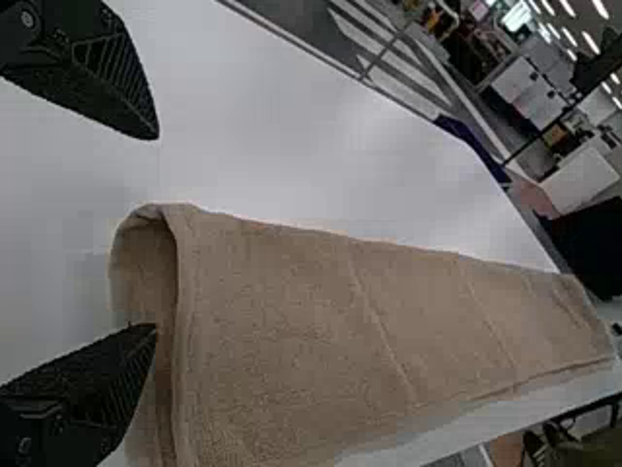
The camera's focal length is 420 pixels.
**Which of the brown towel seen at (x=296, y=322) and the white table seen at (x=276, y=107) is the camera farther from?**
Between the brown towel seen at (x=296, y=322) and the white table seen at (x=276, y=107), the one lying at greater depth is the white table.

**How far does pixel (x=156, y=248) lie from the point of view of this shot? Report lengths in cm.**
From the lens, pixel (x=156, y=248) is about 25.2 centimetres away.

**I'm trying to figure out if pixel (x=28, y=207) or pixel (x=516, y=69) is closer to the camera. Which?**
Looking at pixel (x=28, y=207) and pixel (x=516, y=69), the camera sits closer to pixel (x=28, y=207).

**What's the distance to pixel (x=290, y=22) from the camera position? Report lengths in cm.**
Pixel (x=290, y=22) appears at a camera distance of 357.2 centimetres.

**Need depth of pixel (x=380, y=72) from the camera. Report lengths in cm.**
Pixel (x=380, y=72) has a depth from the camera of 444.7 centimetres.

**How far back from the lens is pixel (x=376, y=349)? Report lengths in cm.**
The distance between the camera and pixel (x=376, y=349) comes out to 32.6 centimetres.

